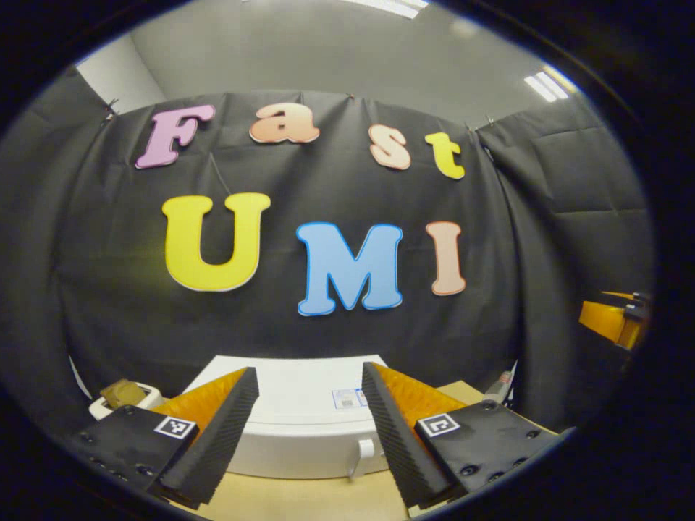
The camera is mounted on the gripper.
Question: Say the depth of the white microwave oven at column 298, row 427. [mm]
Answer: 255 millimetres

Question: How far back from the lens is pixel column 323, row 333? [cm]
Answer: 67.5 centimetres

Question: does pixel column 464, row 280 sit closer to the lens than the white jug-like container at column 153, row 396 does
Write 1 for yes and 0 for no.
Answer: 0

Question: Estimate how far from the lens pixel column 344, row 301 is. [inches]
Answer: 27.1 inches

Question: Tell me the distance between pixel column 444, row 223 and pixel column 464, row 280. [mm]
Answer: 257 millimetres

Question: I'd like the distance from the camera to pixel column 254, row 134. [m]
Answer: 0.691 metres

